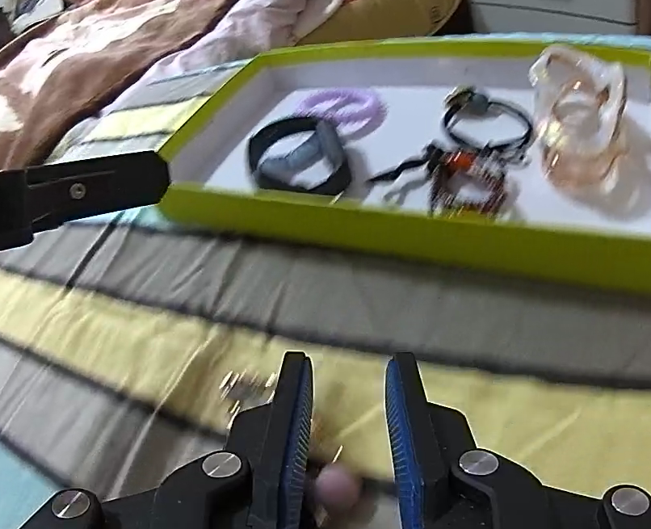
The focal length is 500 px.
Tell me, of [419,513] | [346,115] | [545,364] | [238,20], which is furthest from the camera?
[238,20]

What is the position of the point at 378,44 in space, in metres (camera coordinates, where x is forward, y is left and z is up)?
(0.306, -0.034, 0.145)

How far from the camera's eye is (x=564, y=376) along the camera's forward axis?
0.159m

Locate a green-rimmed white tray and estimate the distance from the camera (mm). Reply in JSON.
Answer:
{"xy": [430, 232], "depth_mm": 193}

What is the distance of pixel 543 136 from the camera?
0.195 metres

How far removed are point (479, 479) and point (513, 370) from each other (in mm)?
104

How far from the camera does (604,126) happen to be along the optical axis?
7.42 inches

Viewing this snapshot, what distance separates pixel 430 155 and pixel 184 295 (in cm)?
14.1

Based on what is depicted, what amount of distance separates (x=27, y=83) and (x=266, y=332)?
106.4cm

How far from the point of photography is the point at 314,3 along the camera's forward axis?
2.671 ft

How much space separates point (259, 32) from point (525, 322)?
2.172 feet

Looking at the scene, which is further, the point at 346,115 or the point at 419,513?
the point at 346,115

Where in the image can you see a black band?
[296,161]

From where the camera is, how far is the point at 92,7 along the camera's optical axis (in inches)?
54.86

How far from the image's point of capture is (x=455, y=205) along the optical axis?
222 mm

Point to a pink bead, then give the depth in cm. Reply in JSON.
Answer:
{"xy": [337, 486], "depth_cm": 14.8}

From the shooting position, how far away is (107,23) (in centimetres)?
109.5

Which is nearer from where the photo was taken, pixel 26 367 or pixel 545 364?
pixel 545 364

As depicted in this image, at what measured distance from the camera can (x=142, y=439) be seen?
0.639ft

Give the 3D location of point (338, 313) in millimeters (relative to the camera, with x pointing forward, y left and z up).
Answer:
(210, -6, -21)
